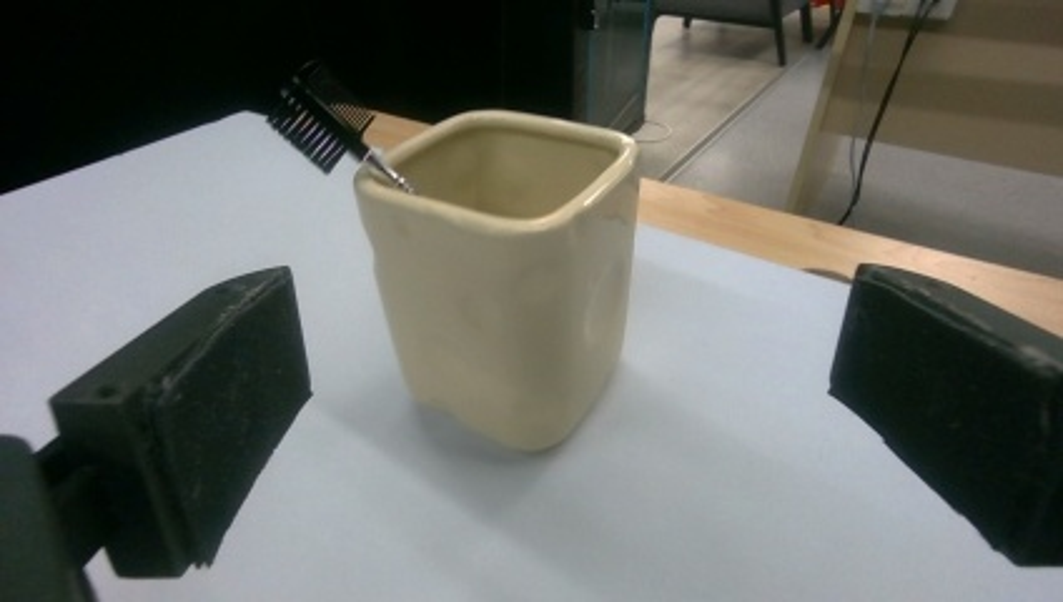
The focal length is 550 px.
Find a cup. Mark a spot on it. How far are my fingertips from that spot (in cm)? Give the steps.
Where the fingertips would meet: at (573, 332), depth ≈ 11.2 cm
Cup: at (507, 284), depth ≈ 16.4 cm
Ahead = object depth − fingertip depth = 16.4 − 11.2 = 5.2 cm
Right of the fingertips ≈ -1.6 cm
Down from the fingertips ≈ -1.1 cm
Straight-line distance = √(ahead² + right² + down²) = √(5.2² + (-1.6)² + (-1.1)²) = 5.6 cm
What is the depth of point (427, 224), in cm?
16.5
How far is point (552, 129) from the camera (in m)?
0.213
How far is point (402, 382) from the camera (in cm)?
25.4
